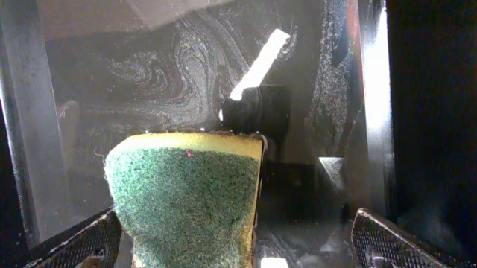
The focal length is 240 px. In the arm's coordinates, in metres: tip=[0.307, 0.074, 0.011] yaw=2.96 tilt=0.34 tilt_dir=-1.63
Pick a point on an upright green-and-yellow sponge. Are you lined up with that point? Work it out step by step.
Upright green-and-yellow sponge: at (186, 193)
Where the gripper would land: (235, 221)
Offset right in the image ≈ -0.016 m
Offset up in the image ≈ 0.015 m
Image right, in the arm's axes = (cos(yaw), sin(yaw)) = (cos(2.96), sin(2.96)) = (-0.984, 0.181)
Image up, in the arm's axes = (-sin(yaw), cos(yaw)) = (-0.181, -0.984)
Move = offset right × image right + offset up × image up = -0.016 × (-0.984, 0.181) + 0.015 × (-0.181, -0.984) = (0.013, -0.018) m
Target = tip + move = (0.307, 0.074) + (0.013, -0.018) = (0.320, 0.056) m
Distance to move = √(0.013² + (-0.018)²) = 0.022 m
Lined up (within 0.02 m)? 0.022 ≥ 0.02, so no
